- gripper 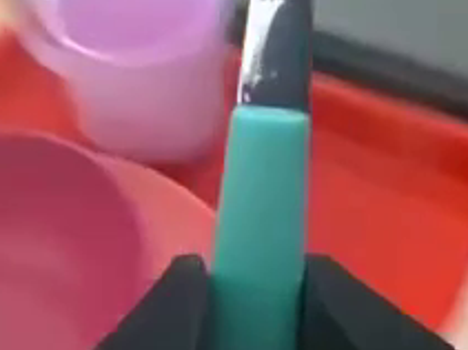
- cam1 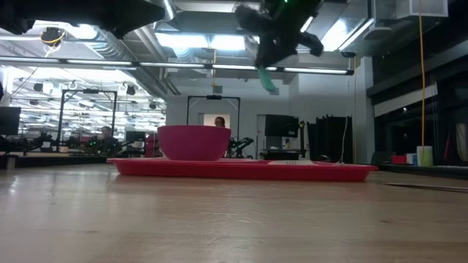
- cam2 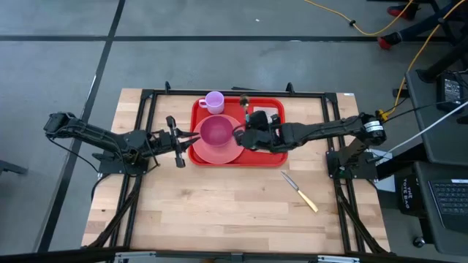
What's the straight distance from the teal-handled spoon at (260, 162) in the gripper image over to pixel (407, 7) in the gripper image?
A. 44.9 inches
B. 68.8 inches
B. 68.8 inches
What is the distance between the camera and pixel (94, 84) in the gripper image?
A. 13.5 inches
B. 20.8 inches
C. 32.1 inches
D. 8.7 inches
A. 13.5 inches
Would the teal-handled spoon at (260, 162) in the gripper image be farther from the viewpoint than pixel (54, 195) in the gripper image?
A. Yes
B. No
B. No
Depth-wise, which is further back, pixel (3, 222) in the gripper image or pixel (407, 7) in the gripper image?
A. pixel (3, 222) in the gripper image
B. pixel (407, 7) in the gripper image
B. pixel (407, 7) in the gripper image
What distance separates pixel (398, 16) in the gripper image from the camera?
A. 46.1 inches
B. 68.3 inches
B. 68.3 inches
